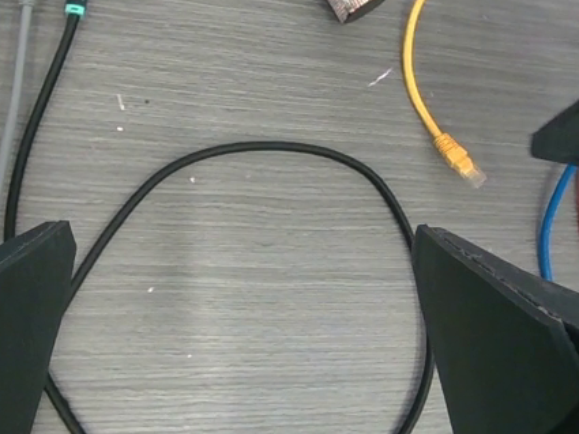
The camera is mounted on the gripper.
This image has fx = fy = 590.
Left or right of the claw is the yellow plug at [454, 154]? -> The answer is right.
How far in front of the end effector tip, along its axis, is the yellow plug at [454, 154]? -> The yellow plug at [454, 154]: 18.8 centimeters.
